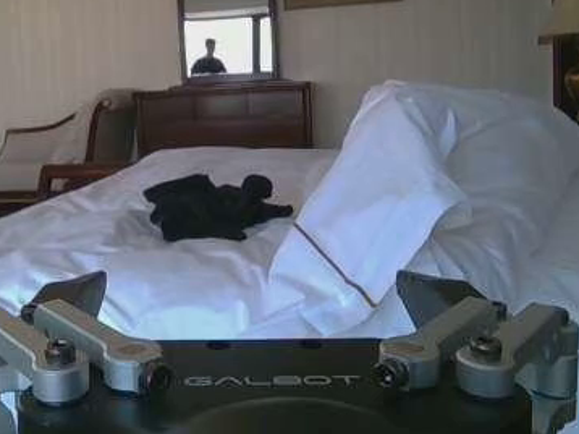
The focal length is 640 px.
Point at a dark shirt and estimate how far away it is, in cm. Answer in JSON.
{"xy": [206, 65], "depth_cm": 450.8}
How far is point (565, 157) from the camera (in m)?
1.373
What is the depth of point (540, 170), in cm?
122.1
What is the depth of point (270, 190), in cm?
128.7
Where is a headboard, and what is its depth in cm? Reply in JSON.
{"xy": [267, 114], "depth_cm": 401.1}
